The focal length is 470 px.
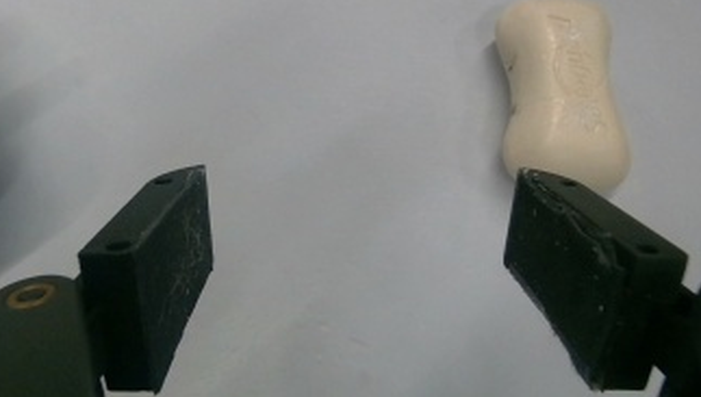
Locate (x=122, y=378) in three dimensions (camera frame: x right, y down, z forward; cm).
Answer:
(-3.8, 3.0, 7.5)

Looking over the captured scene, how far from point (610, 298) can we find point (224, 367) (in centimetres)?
14.4

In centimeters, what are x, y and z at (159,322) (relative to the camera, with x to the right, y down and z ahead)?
(-3.3, 2.1, 7.8)

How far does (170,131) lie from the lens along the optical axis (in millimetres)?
209

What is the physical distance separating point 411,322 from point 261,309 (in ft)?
0.198

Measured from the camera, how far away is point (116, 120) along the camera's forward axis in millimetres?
209

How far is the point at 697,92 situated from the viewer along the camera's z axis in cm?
23.9

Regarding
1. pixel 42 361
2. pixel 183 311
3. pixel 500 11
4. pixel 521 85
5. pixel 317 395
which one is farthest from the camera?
pixel 500 11

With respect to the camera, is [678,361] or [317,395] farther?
[317,395]

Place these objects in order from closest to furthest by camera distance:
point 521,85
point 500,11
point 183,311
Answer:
point 183,311
point 521,85
point 500,11

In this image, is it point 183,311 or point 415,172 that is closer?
point 183,311

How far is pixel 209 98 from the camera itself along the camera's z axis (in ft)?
0.708

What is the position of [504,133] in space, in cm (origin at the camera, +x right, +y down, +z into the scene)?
(7.1, -3.0, 22.2)

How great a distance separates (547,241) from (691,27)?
23.1 cm

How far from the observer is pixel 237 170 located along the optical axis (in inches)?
8.08

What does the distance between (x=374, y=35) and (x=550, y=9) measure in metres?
0.079

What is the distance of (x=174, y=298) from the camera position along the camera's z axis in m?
0.084

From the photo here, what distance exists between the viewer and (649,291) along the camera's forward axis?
0.243 feet

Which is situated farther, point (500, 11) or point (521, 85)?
point (500, 11)

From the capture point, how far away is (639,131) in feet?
0.749

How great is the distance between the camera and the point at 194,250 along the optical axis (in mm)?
95

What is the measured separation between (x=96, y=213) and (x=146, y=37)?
90 millimetres

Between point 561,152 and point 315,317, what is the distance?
117 millimetres
